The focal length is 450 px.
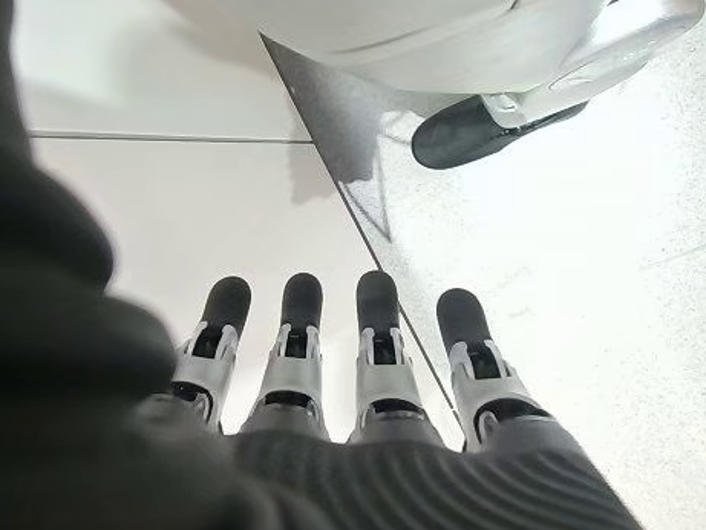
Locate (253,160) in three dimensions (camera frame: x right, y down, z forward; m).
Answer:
(-0.080, -0.084, 0.366)

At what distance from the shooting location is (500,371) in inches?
3.91

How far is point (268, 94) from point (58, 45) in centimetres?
26.6

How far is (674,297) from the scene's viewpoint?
552mm

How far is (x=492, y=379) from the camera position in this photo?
0.097m

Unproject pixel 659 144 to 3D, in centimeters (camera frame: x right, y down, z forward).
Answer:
(32.5, -12.7, 53.4)

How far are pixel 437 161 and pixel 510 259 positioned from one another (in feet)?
0.481

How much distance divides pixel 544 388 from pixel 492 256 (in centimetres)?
17.6

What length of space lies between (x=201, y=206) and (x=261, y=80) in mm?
244

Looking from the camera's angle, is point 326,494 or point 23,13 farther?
point 23,13

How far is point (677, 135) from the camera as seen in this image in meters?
0.529

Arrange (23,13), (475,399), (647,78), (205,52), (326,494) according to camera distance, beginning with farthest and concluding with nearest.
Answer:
(647,78), (205,52), (23,13), (475,399), (326,494)

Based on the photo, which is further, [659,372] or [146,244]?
[659,372]

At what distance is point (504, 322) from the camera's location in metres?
0.580

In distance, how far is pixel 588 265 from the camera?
1.847 feet

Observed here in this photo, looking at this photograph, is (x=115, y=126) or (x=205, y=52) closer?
(x=115, y=126)

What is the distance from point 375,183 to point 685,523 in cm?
54.8

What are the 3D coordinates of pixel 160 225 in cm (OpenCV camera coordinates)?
(-10.0, -2.0, 22.8)

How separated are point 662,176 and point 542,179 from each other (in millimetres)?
118

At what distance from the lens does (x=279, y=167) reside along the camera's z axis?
16.18 inches

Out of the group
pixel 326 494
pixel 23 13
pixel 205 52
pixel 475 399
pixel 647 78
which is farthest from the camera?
pixel 647 78

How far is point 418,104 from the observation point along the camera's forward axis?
0.572 m

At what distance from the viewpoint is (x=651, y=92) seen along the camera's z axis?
52.6 centimetres
